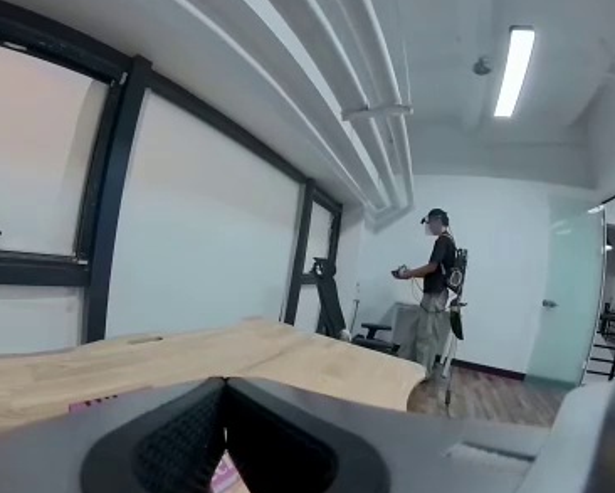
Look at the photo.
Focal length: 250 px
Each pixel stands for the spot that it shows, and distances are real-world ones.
| Euclidean distance the spot at pixel (130, 238) to the spot at pixel (199, 96) | 31 in |
| lens-to-spot at pixel (172, 281) distance | 44 in |
| greater camera distance (the spot at pixel (219, 93), the spot at pixel (215, 180)) | the spot at pixel (215, 180) |
| farther object (the spot at pixel (89, 148) | the spot at pixel (199, 96)) | the spot at pixel (199, 96) |
| distance from camera to the spot at pixel (239, 201) | 60 in |
| distance camera to the spot at pixel (130, 238) | 35 in |
